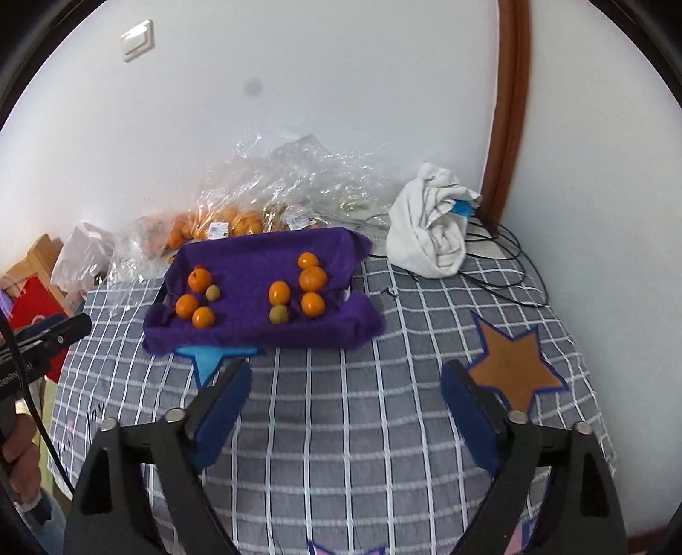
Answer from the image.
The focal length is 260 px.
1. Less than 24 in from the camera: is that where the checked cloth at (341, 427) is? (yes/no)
yes
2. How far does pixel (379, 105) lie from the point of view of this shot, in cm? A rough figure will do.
44 cm.
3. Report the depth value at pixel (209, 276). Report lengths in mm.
Depth: 397 mm.
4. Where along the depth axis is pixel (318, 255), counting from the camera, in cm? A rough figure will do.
Close to 45 cm.
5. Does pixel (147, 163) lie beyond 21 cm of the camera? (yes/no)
yes
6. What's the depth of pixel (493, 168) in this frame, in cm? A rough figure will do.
It's roughly 51 cm from the lens.
